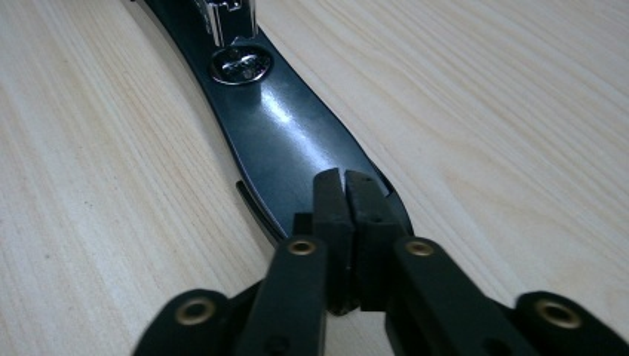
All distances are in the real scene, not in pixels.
the spot at (239,272)–the spot at (525,269) distance: 11.2 cm.
farther object (the spot at (187,55) | the spot at (444,267)): The spot at (187,55).
spatial distance the spot at (469,137) to the spot at (76,15): 20.8 cm.
camera depth of the spot at (239,272): 11.7 cm.
the spot at (83,49) z-depth: 15.7 cm.
the spot at (76,15) z distance from camera: 16.6 cm.
the spot at (525,269) distance from viewpoint: 12.8 cm.
range the spot at (444,267) to the spot at (83,49): 18.5 cm.
